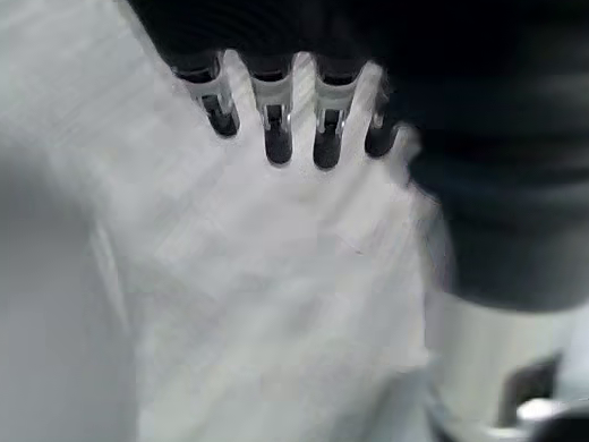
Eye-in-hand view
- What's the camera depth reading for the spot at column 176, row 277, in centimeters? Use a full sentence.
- The range from the camera to the spot at column 176, row 277 is 52.1 cm.
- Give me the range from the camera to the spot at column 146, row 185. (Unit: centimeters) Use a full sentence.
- The spot at column 146, row 185 is at a depth of 53.4 cm.
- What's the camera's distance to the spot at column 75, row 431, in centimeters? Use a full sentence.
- The estimated depth of the spot at column 75, row 431 from the camera is 42.4 cm.
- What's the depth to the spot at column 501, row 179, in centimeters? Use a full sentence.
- The spot at column 501, row 179 lies at roughly 6.0 cm from the camera.
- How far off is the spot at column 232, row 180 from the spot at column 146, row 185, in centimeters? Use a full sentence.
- The distance separating the spot at column 146, row 185 and the spot at column 232, row 180 is roughly 13.6 cm.
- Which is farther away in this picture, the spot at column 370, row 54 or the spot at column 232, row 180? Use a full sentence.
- Of the spot at column 370, row 54 and the spot at column 232, row 180, the one farther from the camera is the spot at column 232, row 180.
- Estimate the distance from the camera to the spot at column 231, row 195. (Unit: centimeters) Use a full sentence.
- The spot at column 231, row 195 lies at roughly 59.9 cm from the camera.
